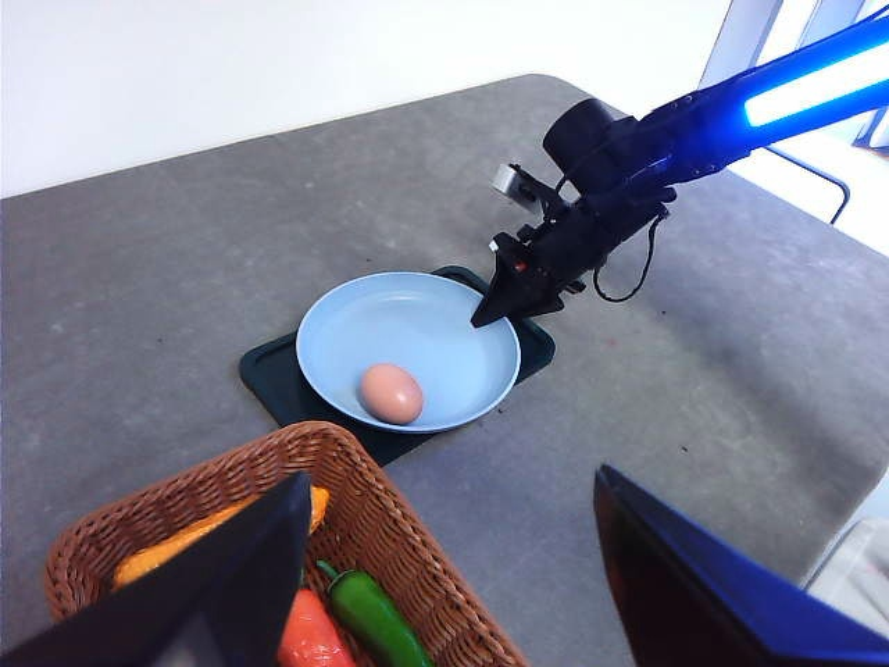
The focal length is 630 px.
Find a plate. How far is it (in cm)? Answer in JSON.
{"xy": [406, 320], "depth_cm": 63.5}
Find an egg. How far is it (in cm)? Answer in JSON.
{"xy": [391, 392], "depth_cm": 51.6}
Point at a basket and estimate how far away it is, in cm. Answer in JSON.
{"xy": [371, 531], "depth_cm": 42.8}
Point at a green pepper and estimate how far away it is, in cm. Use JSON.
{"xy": [363, 605], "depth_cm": 38.3}
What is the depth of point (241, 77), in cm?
79.6
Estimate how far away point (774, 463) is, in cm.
57.5
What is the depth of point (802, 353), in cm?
69.6
